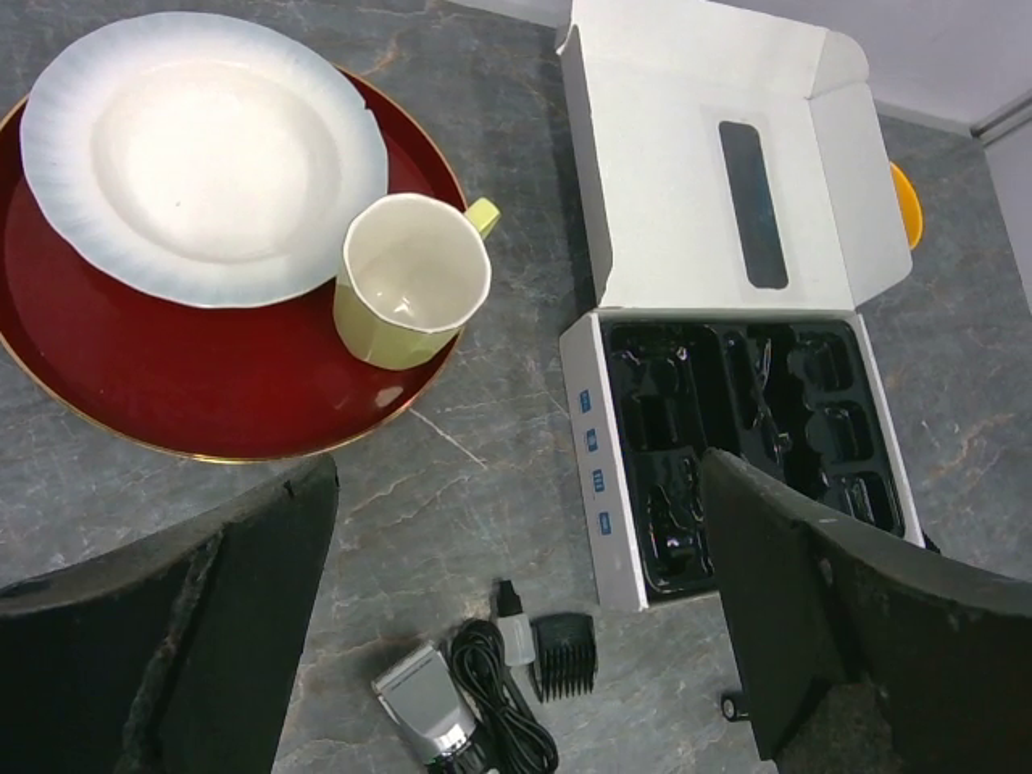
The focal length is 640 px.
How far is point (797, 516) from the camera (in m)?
0.101
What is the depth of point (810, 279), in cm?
53.6
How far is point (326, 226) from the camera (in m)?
0.417
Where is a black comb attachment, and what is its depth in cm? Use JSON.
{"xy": [565, 653], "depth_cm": 42.9}
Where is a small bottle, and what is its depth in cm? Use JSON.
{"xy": [520, 623], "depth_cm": 41.8}
